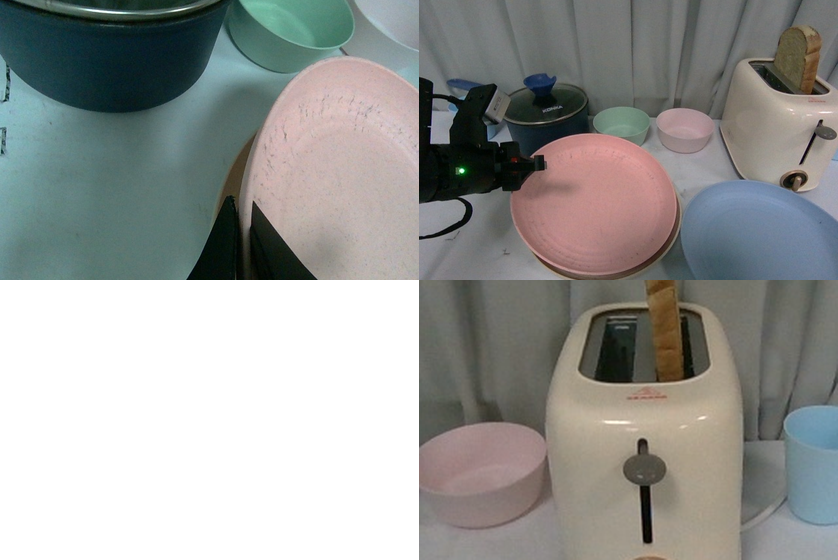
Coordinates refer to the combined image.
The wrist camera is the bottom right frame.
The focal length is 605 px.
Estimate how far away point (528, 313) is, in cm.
52.6
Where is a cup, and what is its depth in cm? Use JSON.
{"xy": [829, 463], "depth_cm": 47.8}
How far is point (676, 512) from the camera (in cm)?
38.5
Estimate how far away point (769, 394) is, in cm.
60.1
